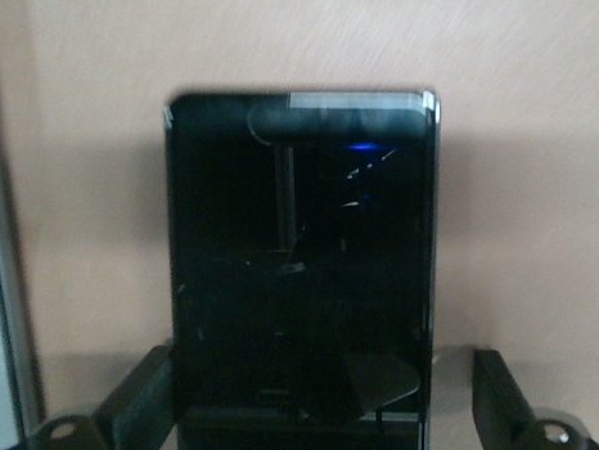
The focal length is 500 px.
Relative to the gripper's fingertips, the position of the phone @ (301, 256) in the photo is higher.
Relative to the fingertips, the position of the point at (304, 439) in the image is lower.
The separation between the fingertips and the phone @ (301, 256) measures 2.0 inches.
